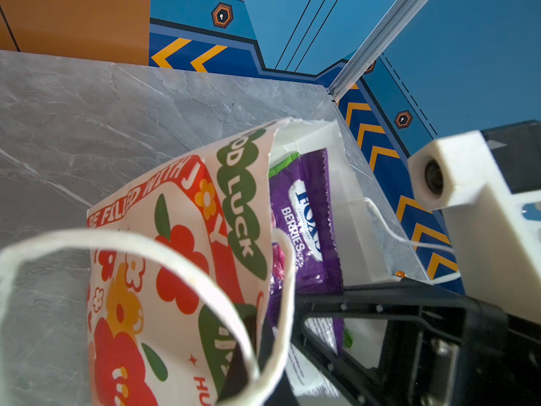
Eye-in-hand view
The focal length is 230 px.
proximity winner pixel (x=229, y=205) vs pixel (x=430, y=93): pixel (x=229, y=205)
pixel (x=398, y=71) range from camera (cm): 65.4
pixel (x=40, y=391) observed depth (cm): 22.5
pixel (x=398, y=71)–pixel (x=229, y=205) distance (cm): 74.9
